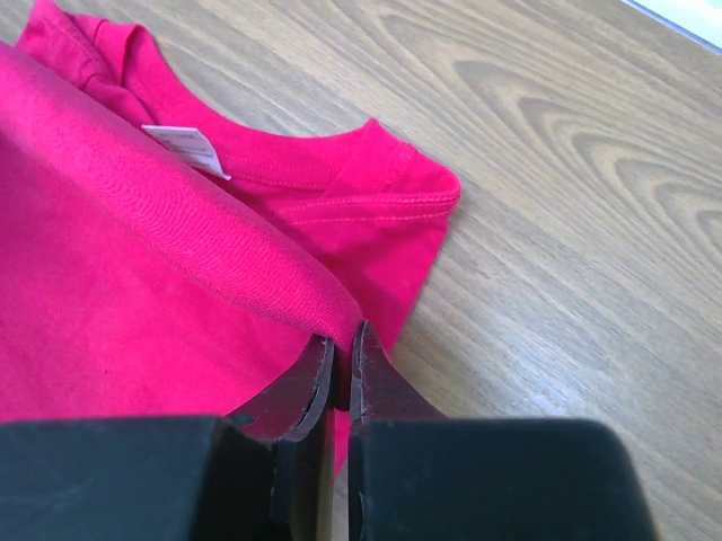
Q: Does pixel column 651, row 206 lie farther from the camera than pixel column 50, row 229? (Y/N)
A: N.
Q: Does pixel column 598, row 316 lie farther from the camera than pixel column 313, row 118? (Y/N)
A: N.
Q: Need depth of pixel column 529, row 138 from the camera. (Unit: millimeters) Answer in a sentence.
A: Pixel column 529, row 138 appears at a camera distance of 203 mm.
Q: Can you tell how far pixel column 360, row 24 is from the camera? (Unit: millimeters) Answer in a sentence.
A: Pixel column 360, row 24 lies at roughly 222 mm from the camera.
Q: How far is pixel column 651, row 206 from pixel column 50, row 229? (Unit: millimeters) Answer in a sentence.
A: Pixel column 651, row 206 and pixel column 50, row 229 sit about 286 mm from each other.
Q: Roughly how far is pixel column 528, row 34 from pixel column 529, row 138 in the actual scene? (Unit: millimeters) Reply in plain English.
A: Straight-line distance, pixel column 528, row 34 to pixel column 529, row 138: 50 mm.
Q: Give me the range from the camera to pixel column 528, row 34. (Unit: millimeters) Answer in a sentence.
A: Pixel column 528, row 34 appears at a camera distance of 207 mm.
